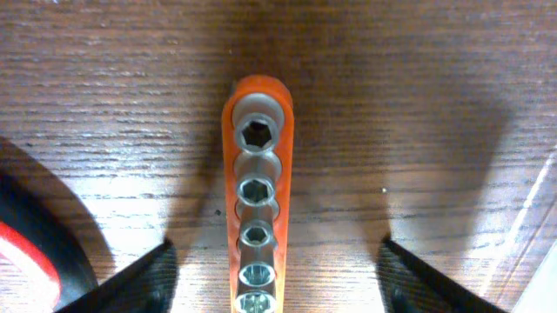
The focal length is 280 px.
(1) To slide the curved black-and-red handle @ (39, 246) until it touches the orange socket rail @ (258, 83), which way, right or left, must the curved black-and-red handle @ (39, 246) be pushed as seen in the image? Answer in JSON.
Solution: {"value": "right"}
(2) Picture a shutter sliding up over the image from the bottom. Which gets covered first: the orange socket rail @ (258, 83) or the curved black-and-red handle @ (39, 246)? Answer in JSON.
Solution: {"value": "the curved black-and-red handle"}
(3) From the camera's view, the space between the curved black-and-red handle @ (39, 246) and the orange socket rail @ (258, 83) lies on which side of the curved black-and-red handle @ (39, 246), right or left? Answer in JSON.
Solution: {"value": "right"}
